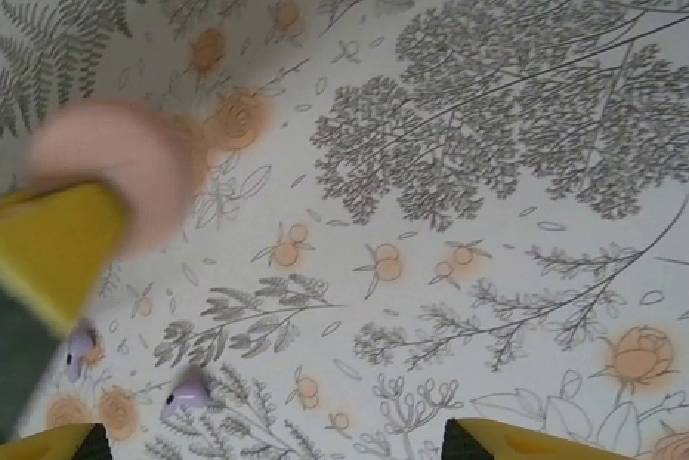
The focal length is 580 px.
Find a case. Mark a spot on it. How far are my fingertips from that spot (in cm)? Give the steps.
Where the fingertips would meet: at (277, 447), depth ≈ 9.3 cm
Case: at (107, 169), depth ≈ 16.6 cm
Ahead = object depth - fingertip depth = 16.6 - 9.3 = 7.3 cm
Right of the fingertips ≈ -4.8 cm
Down from the fingertips ≈ -5.2 cm
Straight-line distance = √(ahead² + right² + down²) = √(7.3² + (-4.8)² + (-5.2)²) = 10.2 cm
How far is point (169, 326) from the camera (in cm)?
29.7
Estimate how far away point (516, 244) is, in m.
0.213
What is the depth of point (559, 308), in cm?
20.7
